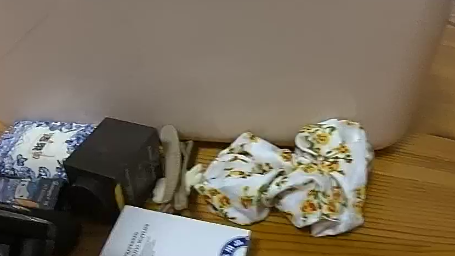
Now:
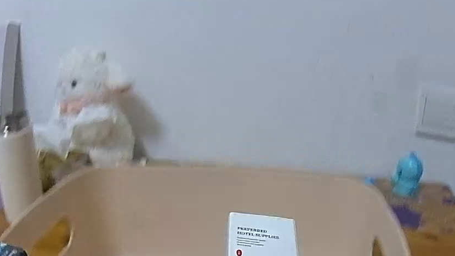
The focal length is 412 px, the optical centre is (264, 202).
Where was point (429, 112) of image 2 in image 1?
out of view
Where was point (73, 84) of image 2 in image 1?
out of view
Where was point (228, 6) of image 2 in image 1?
out of view
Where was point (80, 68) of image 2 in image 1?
out of view
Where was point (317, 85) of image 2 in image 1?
out of view
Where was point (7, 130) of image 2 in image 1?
out of view
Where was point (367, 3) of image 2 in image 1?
out of view
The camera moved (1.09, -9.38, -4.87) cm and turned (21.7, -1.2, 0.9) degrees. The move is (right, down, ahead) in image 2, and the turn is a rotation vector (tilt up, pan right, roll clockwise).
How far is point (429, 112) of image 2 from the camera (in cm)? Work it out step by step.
In image 1: out of view, so can't triangulate
Estimated depth ≈ 65.4 cm
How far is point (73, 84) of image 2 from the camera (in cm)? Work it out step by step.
In image 1: out of view, so can't triangulate
Estimated depth ≈ 60.0 cm
